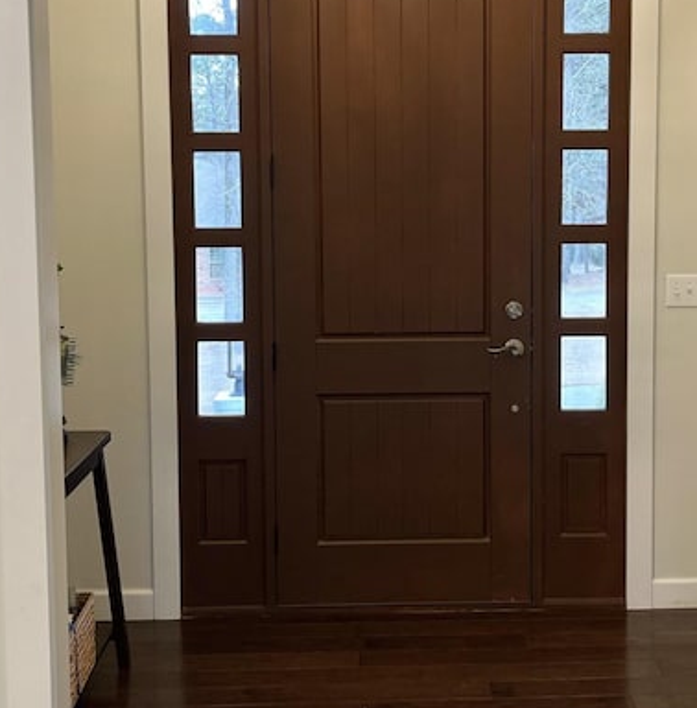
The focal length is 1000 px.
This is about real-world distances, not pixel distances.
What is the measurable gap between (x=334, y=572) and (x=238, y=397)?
26.2 inches

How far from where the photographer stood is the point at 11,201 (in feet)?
5.89

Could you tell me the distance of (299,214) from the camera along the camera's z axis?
3.21 metres

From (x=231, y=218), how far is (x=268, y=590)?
4.05 ft

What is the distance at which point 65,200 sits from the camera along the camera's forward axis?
10.5 ft

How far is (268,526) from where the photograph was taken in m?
3.38

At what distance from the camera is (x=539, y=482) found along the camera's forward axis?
3329 millimetres

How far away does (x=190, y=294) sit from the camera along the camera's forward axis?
326cm

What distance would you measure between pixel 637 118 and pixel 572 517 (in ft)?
4.36

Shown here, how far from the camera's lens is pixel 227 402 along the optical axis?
10.9 ft

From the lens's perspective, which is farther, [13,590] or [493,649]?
[493,649]

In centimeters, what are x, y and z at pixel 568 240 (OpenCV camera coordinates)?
(72, -37, 320)

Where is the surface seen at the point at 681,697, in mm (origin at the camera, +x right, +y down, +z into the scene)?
(925, 951, 2810)

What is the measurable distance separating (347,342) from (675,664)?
1.40 meters

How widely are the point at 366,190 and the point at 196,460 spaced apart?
1.04 m

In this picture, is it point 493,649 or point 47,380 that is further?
point 493,649

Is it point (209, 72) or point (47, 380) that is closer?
point (47, 380)

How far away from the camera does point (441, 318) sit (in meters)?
3.26

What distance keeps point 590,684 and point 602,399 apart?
893 millimetres

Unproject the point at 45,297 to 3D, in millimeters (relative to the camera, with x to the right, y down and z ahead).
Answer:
(-550, -105, 1858)

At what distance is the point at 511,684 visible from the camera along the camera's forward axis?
9.53ft
